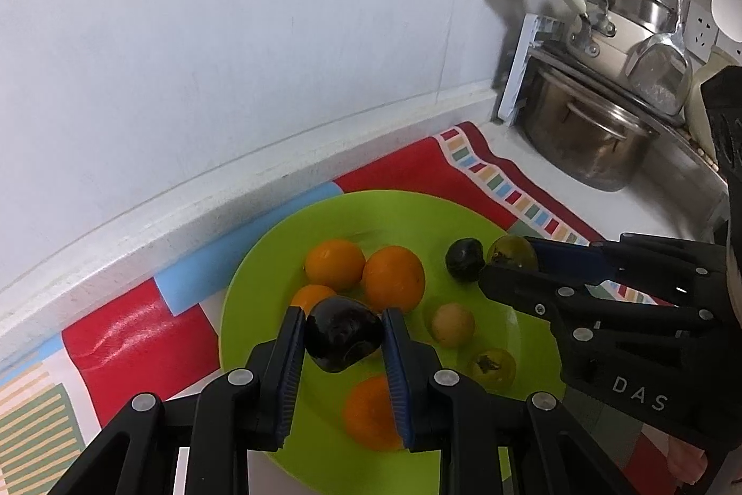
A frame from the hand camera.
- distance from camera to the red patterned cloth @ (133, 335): 17cm
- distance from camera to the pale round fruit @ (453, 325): 17cm
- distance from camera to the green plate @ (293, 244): 22cm
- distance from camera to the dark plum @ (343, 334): 11cm
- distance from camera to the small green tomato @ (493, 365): 15cm
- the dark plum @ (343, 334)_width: 3cm
